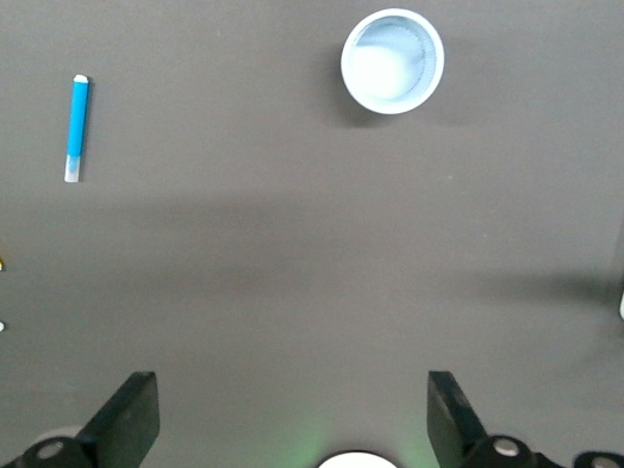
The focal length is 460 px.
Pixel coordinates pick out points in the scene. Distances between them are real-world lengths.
The distance of the spot at pixel [323, 391] from the spot at pixel [67, 208] is about 17.1in.
The distance from the camera to the blue marker at [78, 125] is 22.0in.
Checking the blue cup at [392, 60] against the spot at pixel [107, 361], the farther from the camera turns out to be the spot at pixel [107, 361].
Of the spot at pixel [568, 224] and the spot at pixel [323, 391], the one in front from the camera's view is the spot at pixel [568, 224].
In the real scene, the blue cup at [392, 60] and the blue marker at [78, 125] are separated by 15.1in, point to point.
The spot at pixel [557, 393] lies at roughly 24.9in from the camera.
The distance from the camera to the spot at pixel [67, 208] is 24.0in.
The spot at pixel [569, 387] lies at roughly 24.7in from the camera.
